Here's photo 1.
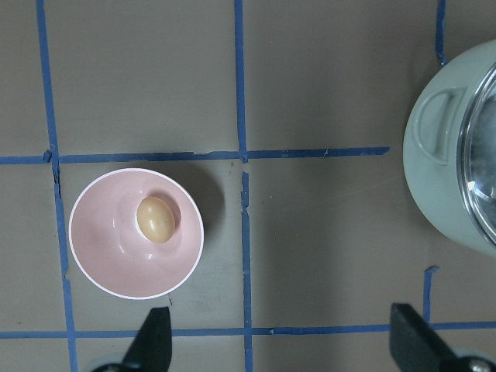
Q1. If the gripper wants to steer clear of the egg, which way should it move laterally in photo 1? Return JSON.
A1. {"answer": "right"}

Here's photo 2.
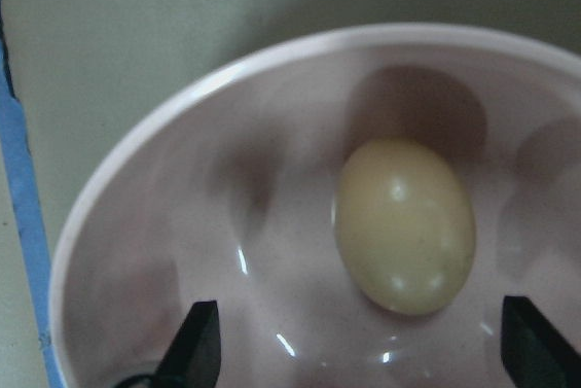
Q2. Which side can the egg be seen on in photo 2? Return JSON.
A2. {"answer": "right"}

